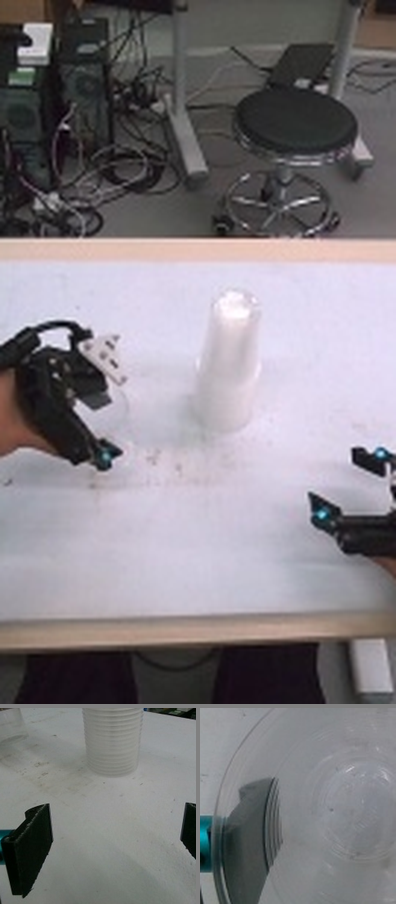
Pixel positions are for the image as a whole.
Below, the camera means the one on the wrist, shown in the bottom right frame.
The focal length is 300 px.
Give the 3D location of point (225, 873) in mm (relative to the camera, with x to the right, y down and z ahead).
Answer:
(-20, 19, 87)

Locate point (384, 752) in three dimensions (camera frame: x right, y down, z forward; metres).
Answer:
(0.053, -0.033, 0.173)

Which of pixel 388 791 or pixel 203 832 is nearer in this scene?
pixel 203 832

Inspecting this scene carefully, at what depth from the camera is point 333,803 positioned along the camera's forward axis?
0.173 meters

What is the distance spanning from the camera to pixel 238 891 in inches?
3.45

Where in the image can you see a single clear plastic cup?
(377, 734)

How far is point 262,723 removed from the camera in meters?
0.190

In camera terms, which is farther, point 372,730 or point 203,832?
point 372,730

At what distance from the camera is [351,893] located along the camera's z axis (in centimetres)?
17.2

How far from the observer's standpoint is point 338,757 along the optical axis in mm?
177

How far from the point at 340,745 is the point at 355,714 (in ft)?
0.075

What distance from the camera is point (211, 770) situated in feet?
0.651

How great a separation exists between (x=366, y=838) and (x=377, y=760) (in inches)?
1.85

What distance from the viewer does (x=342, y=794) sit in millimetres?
173

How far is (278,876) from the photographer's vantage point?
0.175 meters

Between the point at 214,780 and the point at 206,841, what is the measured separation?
11.7 centimetres

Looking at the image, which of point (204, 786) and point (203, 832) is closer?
point (203, 832)

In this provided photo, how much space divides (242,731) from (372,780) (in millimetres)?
90
